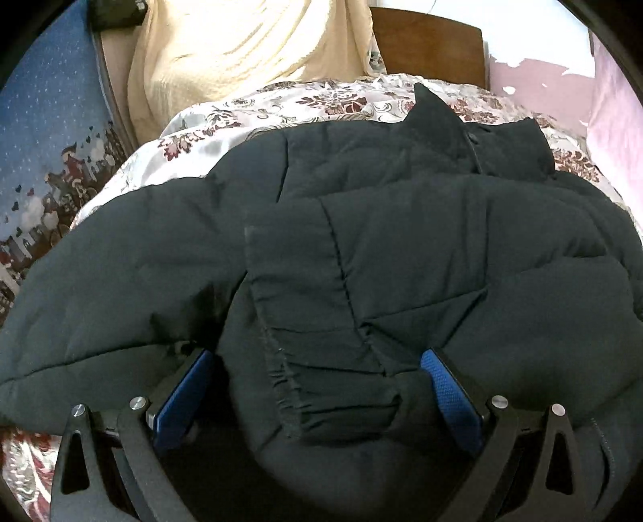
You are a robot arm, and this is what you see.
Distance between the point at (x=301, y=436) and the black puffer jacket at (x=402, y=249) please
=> 10cm or so.
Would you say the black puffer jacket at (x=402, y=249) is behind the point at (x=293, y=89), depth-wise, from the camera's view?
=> Nope.
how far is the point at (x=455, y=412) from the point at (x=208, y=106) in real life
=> Around 55cm.
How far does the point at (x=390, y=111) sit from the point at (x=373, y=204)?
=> The distance is about 41cm.
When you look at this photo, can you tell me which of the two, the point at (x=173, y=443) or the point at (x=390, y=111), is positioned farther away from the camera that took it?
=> I think the point at (x=390, y=111).
